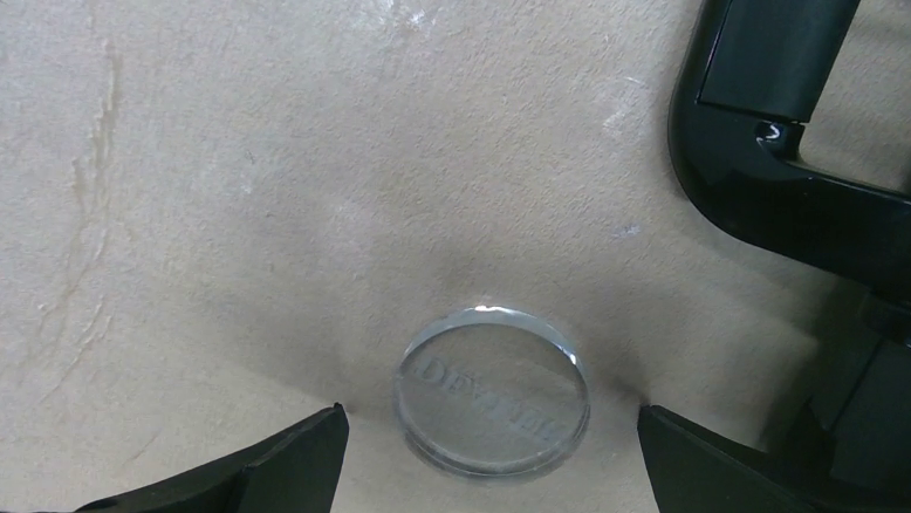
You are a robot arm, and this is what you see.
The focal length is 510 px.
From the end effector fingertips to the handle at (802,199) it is 9.4 cm.
